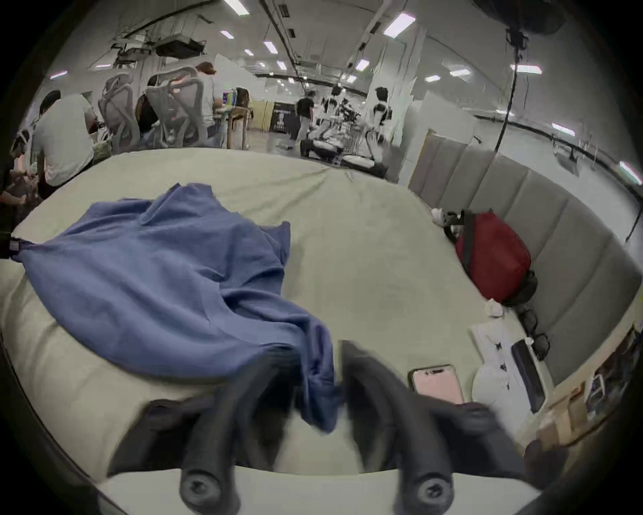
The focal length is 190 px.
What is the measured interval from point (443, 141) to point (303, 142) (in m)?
3.159

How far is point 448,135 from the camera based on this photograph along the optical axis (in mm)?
2120

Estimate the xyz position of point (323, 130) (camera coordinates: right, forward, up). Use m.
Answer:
(0.034, 3.118, 2.427)

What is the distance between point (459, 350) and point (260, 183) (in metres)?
0.594

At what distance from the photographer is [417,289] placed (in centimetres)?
30.6

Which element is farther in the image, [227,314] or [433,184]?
[433,184]

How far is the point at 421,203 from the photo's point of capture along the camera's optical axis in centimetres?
77.3

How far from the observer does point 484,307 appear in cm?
30.7

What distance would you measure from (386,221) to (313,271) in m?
0.308

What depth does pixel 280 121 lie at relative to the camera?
225.38 inches

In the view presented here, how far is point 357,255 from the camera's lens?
340 millimetres

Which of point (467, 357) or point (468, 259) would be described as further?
point (468, 259)

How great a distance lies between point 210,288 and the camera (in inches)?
6.77

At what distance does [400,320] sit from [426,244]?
29.5 centimetres

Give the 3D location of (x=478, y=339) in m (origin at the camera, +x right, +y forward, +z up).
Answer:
(0.268, 0.234, -0.139)

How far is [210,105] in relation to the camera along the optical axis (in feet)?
3.326

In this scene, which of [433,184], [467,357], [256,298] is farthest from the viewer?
[433,184]

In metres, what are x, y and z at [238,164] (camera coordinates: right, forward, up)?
(-0.315, 0.625, 0.355)

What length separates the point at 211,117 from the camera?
109.0 centimetres

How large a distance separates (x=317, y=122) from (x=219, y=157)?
10.686 feet

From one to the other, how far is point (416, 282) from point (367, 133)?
2.888 m

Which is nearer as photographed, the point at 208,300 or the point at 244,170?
the point at 208,300

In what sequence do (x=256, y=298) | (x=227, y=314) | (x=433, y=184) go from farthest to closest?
(x=433, y=184)
(x=256, y=298)
(x=227, y=314)
